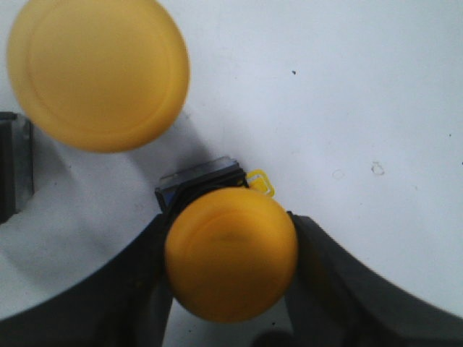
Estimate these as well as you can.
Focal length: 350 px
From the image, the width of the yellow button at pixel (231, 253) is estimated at 3.8 cm.
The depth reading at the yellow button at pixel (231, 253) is 9.8 cm.
